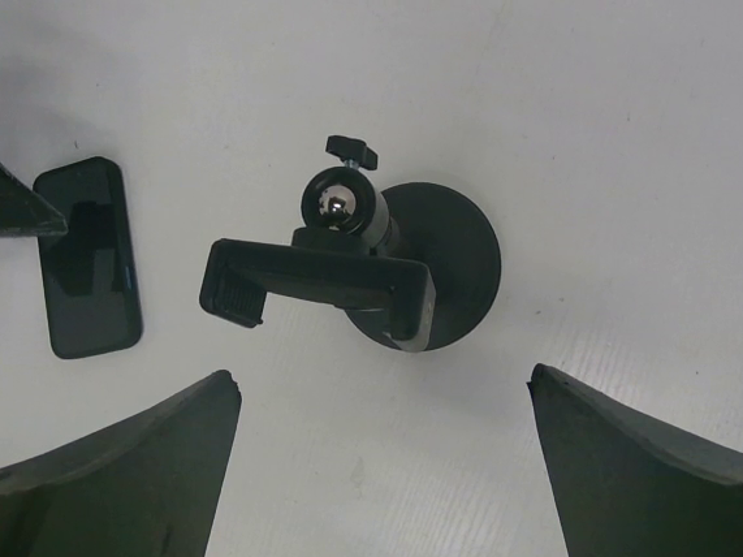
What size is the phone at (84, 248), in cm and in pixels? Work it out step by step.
Actual span ≈ 15.1 cm
Edges: (73, 164), (99, 352)
Apparent span = √((99 - 73)² + (352 - 164)²) = 190 px
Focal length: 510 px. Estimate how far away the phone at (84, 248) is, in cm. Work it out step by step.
Depth = focal length × actual span / apparent span = 510 × 15.1 / 190 = 40.5 cm
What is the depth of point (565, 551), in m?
0.318
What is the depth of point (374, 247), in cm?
18.9
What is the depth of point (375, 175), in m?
0.354
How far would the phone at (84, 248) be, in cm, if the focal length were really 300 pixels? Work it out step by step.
Depth = focal length × actual span / apparent span = 300 × 15.1 / 190 = 23.8 cm
